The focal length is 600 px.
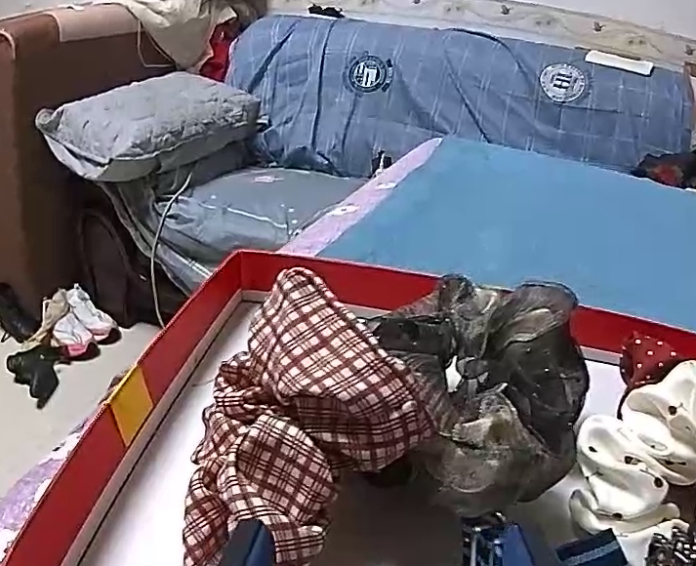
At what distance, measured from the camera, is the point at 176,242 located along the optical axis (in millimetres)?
1476

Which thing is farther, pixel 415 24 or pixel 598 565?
pixel 415 24

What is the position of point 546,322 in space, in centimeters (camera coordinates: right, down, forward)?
(7.2, 1.3, 21.1)

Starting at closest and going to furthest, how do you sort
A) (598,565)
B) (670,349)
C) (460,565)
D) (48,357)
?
(598,565) → (460,565) → (670,349) → (48,357)

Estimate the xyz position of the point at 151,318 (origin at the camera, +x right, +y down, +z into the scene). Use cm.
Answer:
(-58.0, 9.2, 170.8)

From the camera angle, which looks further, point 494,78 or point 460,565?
point 494,78

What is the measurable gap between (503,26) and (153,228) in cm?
125.7

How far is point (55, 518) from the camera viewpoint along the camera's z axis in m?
0.151

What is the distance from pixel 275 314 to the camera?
17.5 centimetres

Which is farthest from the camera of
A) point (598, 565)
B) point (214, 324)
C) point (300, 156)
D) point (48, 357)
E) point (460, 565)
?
point (300, 156)

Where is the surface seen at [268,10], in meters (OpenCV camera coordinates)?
(-0.306, -1.036, 2.085)

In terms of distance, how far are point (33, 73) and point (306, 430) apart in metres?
1.609

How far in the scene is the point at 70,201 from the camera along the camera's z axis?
5.349 ft

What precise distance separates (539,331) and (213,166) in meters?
1.599

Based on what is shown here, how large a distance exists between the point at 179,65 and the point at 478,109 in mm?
995

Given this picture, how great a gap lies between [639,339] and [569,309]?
0.063 m

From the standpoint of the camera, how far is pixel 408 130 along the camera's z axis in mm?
1705

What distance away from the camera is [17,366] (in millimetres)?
1504

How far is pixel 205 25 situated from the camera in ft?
6.188

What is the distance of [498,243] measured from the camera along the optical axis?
1.419 ft

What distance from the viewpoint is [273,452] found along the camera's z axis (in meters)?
0.157

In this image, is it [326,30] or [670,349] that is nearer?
[670,349]

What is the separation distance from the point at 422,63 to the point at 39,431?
4.803 feet
